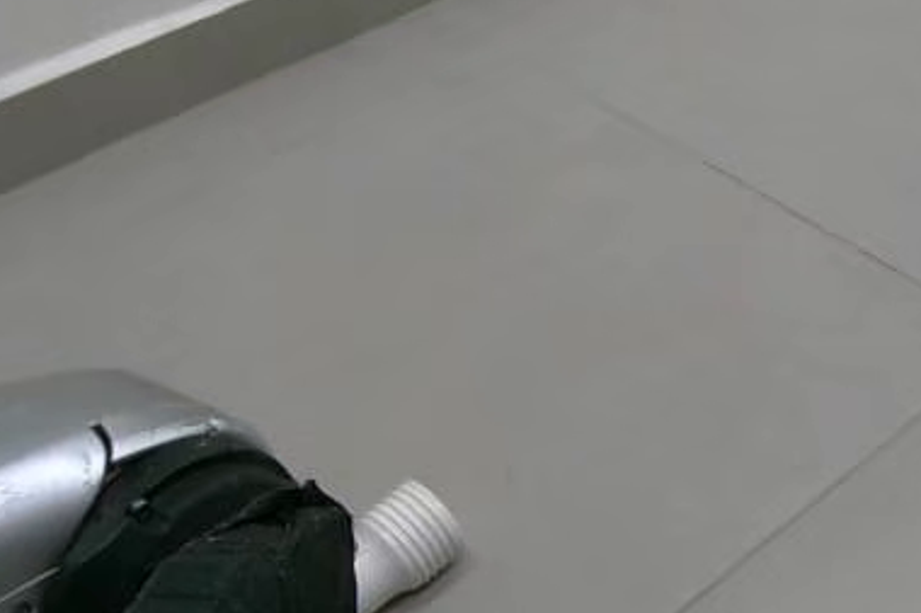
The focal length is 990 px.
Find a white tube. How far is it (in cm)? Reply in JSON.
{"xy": [405, 536], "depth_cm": 54.5}
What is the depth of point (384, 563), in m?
0.535
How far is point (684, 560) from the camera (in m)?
0.547
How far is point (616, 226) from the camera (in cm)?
76.7
